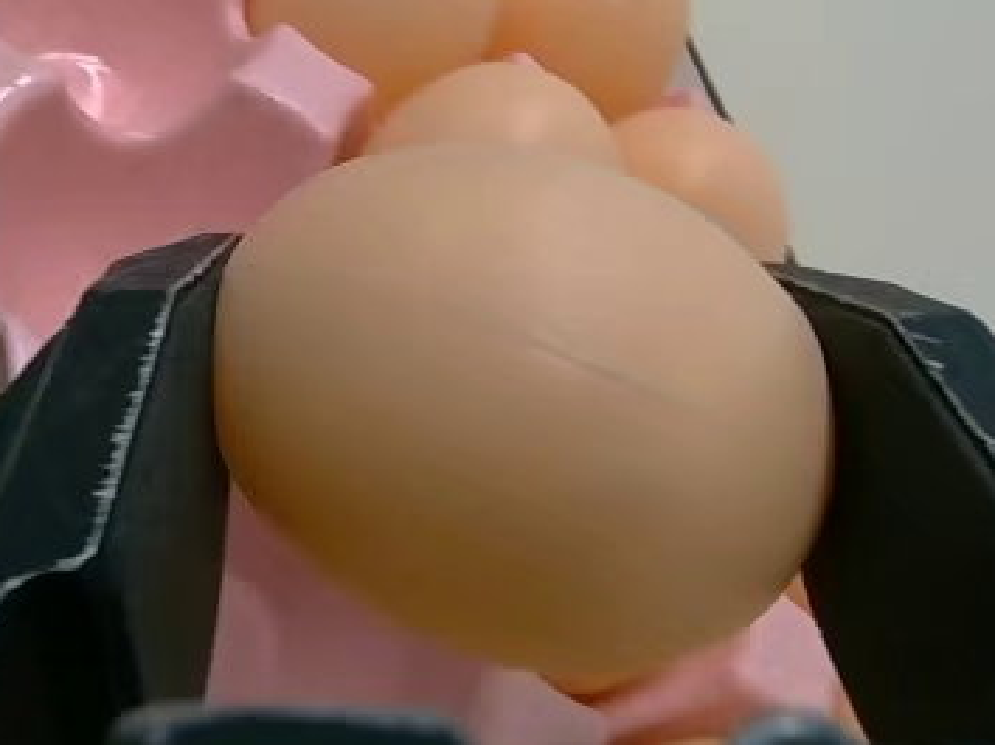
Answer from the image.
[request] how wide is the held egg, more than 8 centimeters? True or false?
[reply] False.
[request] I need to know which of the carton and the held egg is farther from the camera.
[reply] The carton.
